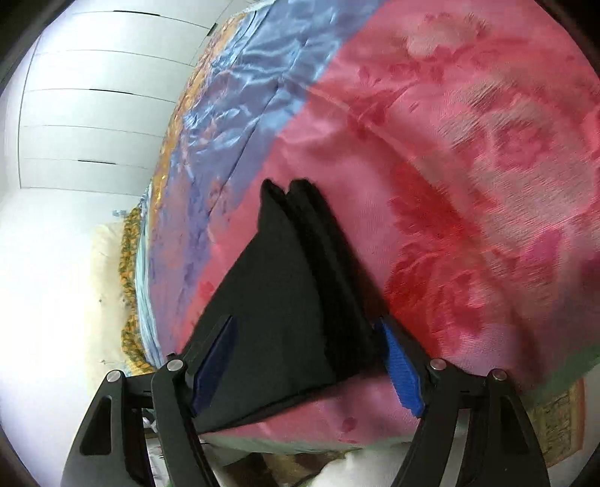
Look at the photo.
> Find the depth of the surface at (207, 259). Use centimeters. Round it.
approximately 30 cm
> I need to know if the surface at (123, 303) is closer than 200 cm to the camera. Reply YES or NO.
YES
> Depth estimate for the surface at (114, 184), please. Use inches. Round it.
approximately 72 in
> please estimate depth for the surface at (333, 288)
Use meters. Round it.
approximately 0.12 m
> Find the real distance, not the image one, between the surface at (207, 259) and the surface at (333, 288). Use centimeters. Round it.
approximately 24 cm
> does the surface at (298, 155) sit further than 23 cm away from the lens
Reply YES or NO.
NO
